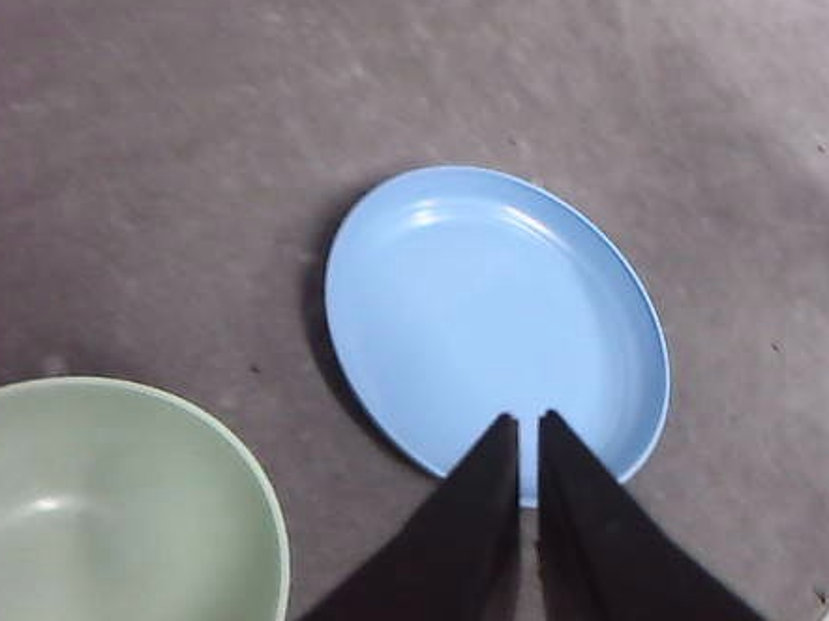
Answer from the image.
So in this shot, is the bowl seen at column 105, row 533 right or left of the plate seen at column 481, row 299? Left.
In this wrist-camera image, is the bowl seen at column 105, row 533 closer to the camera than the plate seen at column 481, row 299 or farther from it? Closer.
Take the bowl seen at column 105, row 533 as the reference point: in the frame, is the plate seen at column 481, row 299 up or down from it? Up.
